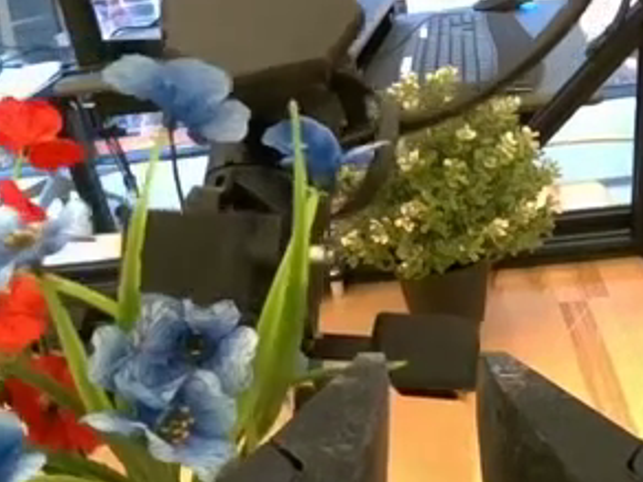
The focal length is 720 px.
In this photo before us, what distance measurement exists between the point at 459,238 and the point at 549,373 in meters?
0.144

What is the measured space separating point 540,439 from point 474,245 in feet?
1.459

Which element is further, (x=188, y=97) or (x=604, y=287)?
(x=604, y=287)

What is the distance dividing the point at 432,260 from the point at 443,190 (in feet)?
0.187

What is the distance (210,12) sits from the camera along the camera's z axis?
240mm

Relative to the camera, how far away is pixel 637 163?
64.7 cm

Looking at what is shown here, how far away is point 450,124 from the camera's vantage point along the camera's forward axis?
0.512m

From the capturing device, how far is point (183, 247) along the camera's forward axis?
0.224m

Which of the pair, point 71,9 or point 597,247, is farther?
point 71,9

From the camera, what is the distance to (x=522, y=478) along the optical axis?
8.1 cm

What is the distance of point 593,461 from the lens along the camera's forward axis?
0.068 meters

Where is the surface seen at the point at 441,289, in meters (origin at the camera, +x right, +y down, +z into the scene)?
(0.100, 0.040, 0.585)

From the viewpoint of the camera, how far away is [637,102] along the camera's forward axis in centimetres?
62.3

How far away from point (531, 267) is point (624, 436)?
0.657 metres

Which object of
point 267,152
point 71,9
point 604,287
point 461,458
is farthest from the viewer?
point 71,9

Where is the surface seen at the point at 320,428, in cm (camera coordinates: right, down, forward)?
(0.0, 2.1, 7.9)

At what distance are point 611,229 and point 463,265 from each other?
0.225 metres

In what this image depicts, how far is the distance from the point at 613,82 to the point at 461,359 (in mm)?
483

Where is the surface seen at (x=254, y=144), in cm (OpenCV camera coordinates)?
(-2.3, -3.3, 25.0)

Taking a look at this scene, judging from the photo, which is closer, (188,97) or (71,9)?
(188,97)

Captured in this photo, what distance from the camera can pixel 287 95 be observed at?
0.777ft

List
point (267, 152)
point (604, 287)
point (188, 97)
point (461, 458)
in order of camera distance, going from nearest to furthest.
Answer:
point (188, 97) < point (267, 152) < point (461, 458) < point (604, 287)

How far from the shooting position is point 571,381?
0.547 meters
